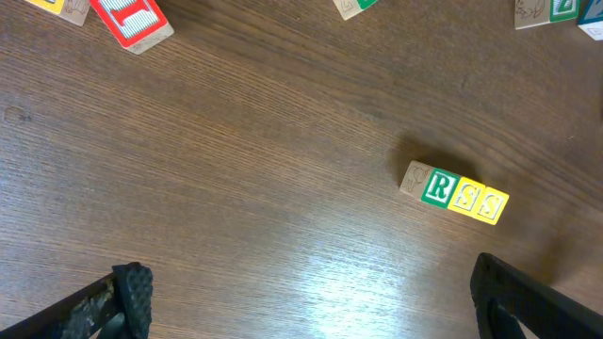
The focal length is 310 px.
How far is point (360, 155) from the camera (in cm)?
26.1
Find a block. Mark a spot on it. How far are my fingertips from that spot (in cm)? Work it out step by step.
Where the fingertips would meet: pixel (298, 278), depth ≈ 9.5 cm
Block: pixel (417, 174), depth ≈ 26.2 cm
Forward = object depth − fingertip depth = 26.2 − 9.5 = 16.7 cm
Right of the fingertips ≈ 10.0 cm
Down from the fingertips ≈ -3.0 cm
Total distance = √(forward² + right² + down²) = √(16.7² + 10.0² + (-3.0)²) = 19.7 cm
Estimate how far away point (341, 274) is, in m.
0.286
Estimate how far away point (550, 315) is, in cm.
6.4
